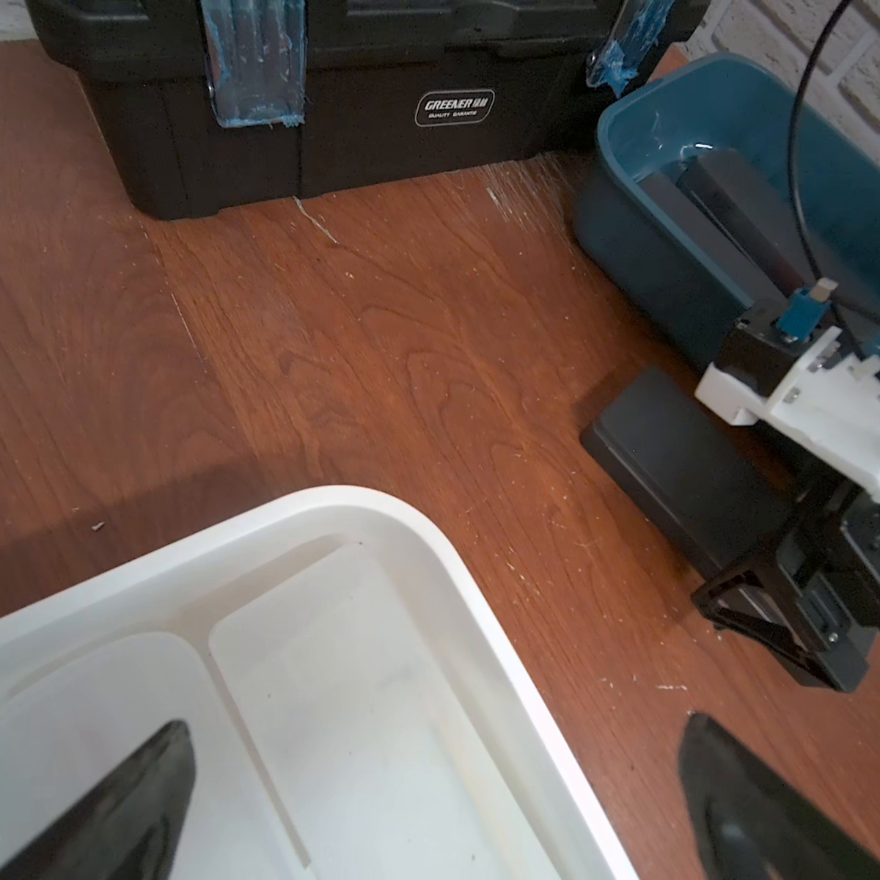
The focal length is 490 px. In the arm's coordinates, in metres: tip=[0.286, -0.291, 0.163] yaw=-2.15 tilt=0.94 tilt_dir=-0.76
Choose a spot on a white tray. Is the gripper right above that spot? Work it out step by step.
White tray: at (433, 533)
Going straight down, the gripper lands at: (375, 722)
Offset right in the picture ≈ 0.017 m
Offset up in the picture ≈ 0.062 m
Picture right, in the arm's axes = (cos(yaw), sin(yaw)) = (cos(-2.15), sin(-2.15)) = (-0.547, -0.837)
Picture up, in the arm's axes = (-sin(yaw), cos(yaw)) = (0.837, -0.547)
Move = offset right × picture right + offset up × picture up = 0.017 × (-0.547, -0.837) + 0.062 × (0.837, -0.547) = (0.043, -0.048) m
New position = tip + move = (0.286, -0.291) + (0.043, -0.048) = (0.329, -0.339) m
Distance to move = √(0.043² + (-0.048)²) = 0.064 m
Lined up (within 0.02 m)? 0.064 ≥ 0.02, so no
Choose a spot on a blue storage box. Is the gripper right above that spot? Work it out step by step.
Blue storage box: at (626, 113)
Going straight down, the gripper lands at: (375, 722)
Offset right in the picture ≈ 0.154 m
Offset up in the picture ≈ 0.355 m
Picture right, in the arm's axes = (cos(yaw), sin(yaw)) = (cos(-2.15), sin(-2.15)) = (-0.547, -0.837)
Picture up, in the arm's axes = (-sin(yaw), cos(yaw)) = (0.837, -0.547)
Move = offset right × picture right + offset up × picture up = 0.154 × (-0.547, -0.837) + 0.355 × (0.837, -0.547) = (0.213, -0.323) m
New position = tip + move = (0.286, -0.291) + (0.213, -0.323) = (0.499, -0.614) m
Distance to move = √(0.213² + (-0.323)²) = 0.387 m
Lined up (within 0.02 m)? 0.387 ≥ 0.02, so no
